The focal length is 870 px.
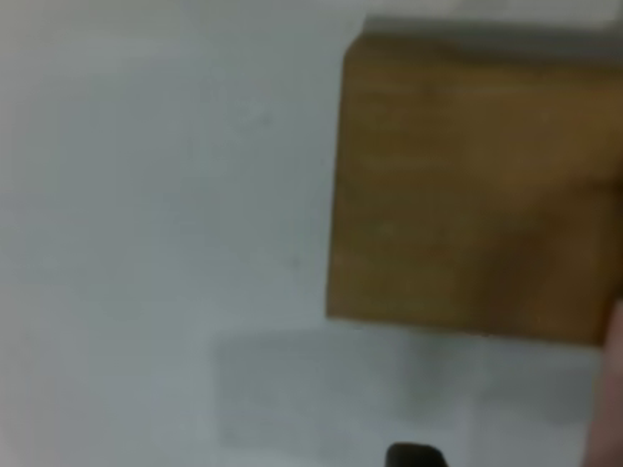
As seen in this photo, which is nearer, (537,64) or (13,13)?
(537,64)

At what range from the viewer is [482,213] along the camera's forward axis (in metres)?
0.114

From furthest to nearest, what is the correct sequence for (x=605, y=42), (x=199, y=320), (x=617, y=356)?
(x=199, y=320) → (x=605, y=42) → (x=617, y=356)

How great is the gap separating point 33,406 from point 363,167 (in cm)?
8.5

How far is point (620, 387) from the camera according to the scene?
0.351 ft

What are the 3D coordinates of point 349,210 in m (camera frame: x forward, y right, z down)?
(0.115, 0.005, -0.003)

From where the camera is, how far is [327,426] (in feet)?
0.504

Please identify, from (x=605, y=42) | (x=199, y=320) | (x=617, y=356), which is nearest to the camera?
(x=617, y=356)

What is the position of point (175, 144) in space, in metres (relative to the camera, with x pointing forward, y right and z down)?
(0.143, -0.022, -0.015)

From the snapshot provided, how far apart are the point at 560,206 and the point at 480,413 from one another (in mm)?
51

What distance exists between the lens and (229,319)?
0.150m

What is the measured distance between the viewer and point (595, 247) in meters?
0.113

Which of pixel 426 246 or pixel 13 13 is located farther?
pixel 13 13

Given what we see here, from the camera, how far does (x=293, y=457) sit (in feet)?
0.513

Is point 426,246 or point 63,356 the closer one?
point 426,246

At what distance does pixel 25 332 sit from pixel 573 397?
9.6 centimetres

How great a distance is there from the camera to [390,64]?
110 mm

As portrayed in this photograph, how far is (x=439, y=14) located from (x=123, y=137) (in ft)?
0.176

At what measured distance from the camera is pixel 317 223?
14.4 cm

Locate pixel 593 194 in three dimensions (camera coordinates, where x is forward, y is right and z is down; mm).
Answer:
(111, 35, -5)

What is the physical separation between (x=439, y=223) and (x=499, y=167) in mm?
10

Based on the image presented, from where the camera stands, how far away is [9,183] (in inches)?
5.83

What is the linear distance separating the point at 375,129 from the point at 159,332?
6.1 cm
